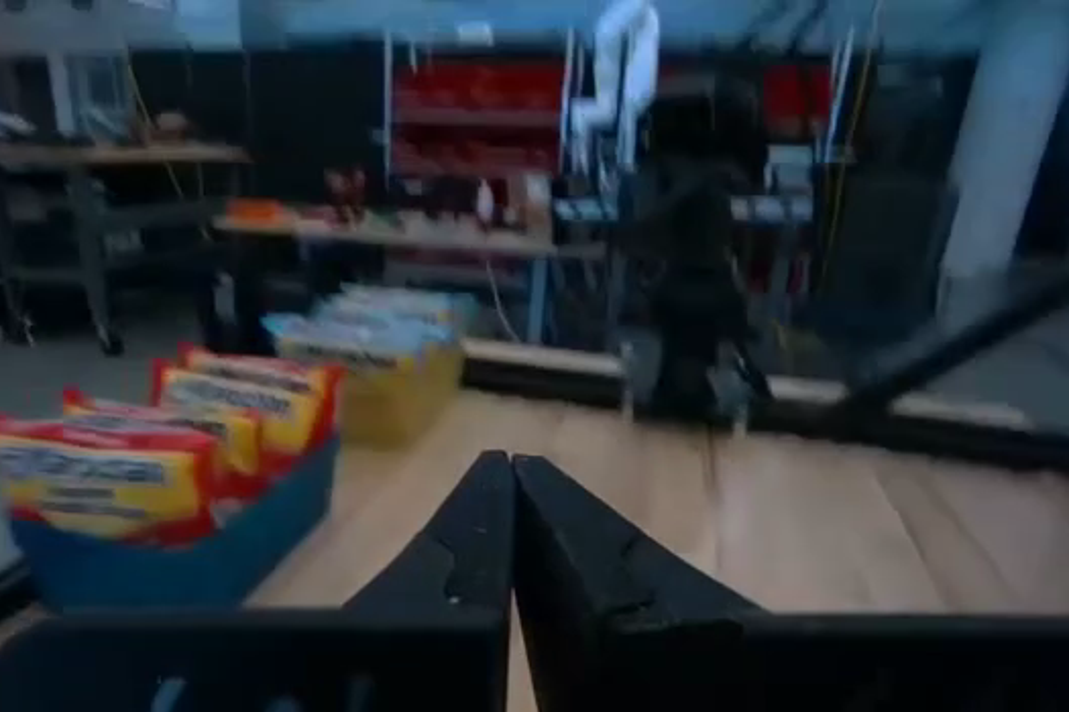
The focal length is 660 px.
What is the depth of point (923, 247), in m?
3.398
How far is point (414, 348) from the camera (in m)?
0.561
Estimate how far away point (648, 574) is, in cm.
6.5
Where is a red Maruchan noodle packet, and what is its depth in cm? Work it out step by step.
Pixel: (113, 477)
Edges: (97, 536), (109, 416)
Apparent size = √((109 − 97)² + (536 − 416)²) = 121 px
Actual size ≈ 6.2 cm
Distance from the camera = focal length × actual size ÷ apparent size = 660 × 6.2 ÷ 121 = 33.8 cm
